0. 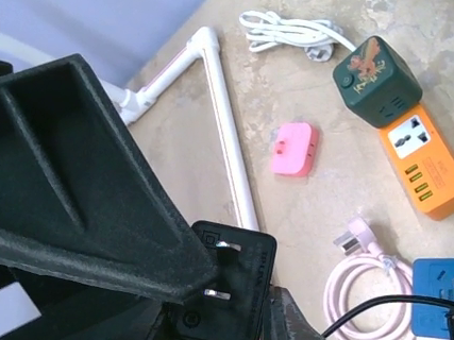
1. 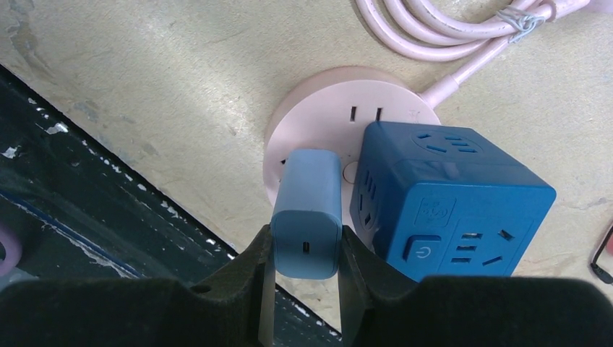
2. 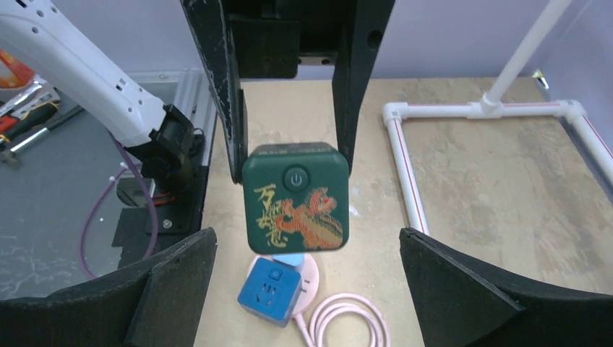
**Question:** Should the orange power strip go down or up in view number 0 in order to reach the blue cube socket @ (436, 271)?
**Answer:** Down

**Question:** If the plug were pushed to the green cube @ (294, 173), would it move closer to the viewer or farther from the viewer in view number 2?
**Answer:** Closer

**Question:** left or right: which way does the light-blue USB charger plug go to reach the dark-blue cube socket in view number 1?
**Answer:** Right

